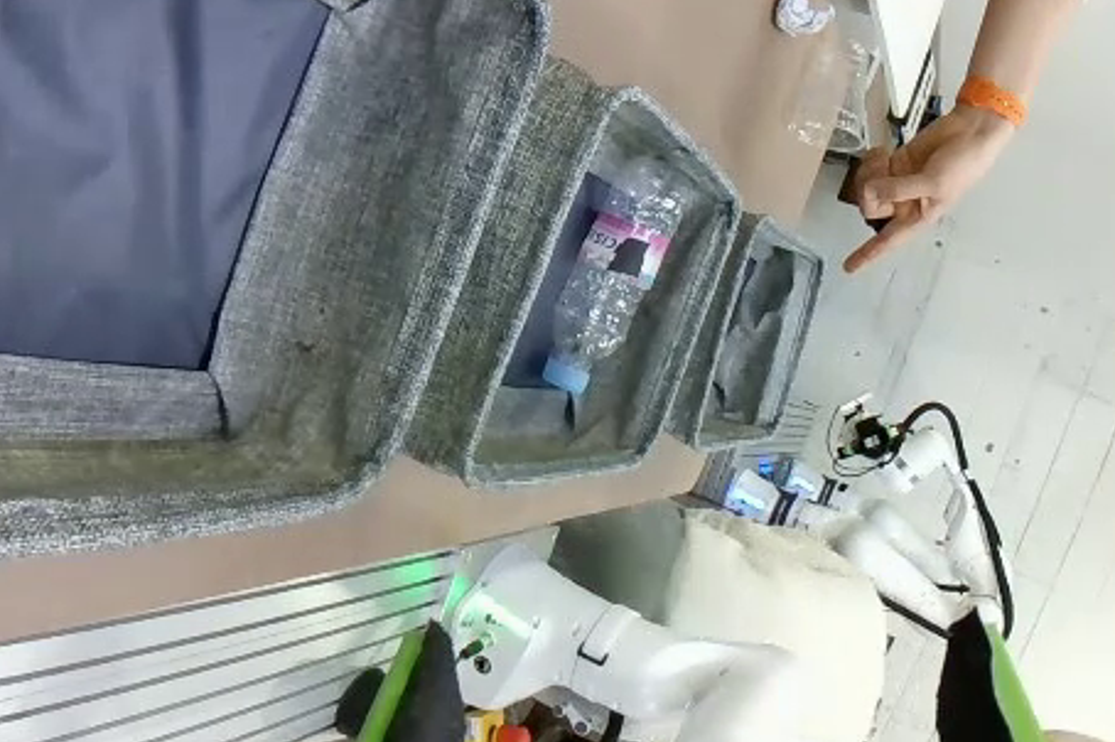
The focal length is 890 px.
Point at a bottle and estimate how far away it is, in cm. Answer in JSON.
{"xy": [632, 229], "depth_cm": 58.2}
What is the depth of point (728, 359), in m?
1.011
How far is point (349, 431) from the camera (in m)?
0.357
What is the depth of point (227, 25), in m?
0.281
